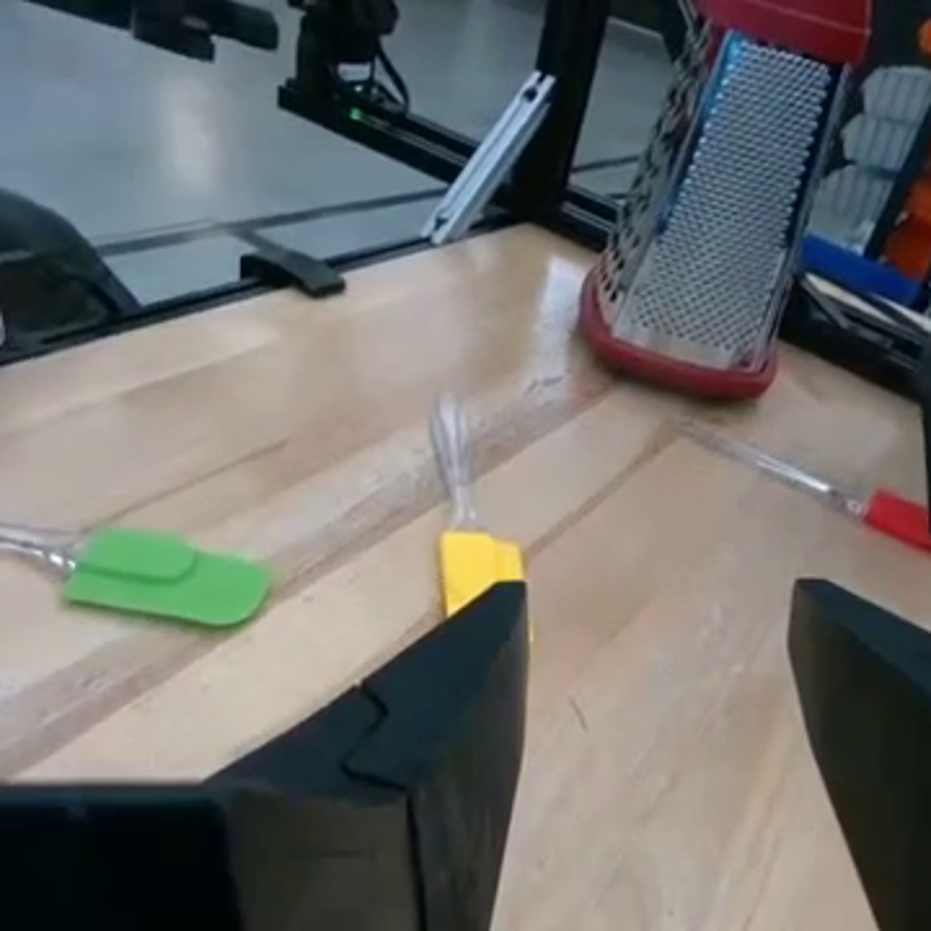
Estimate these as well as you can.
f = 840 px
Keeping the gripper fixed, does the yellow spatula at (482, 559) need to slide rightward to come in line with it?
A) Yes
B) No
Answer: A
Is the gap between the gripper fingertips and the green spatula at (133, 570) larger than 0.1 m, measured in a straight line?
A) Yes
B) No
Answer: A
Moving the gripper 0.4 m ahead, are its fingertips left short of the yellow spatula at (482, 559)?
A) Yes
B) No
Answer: B
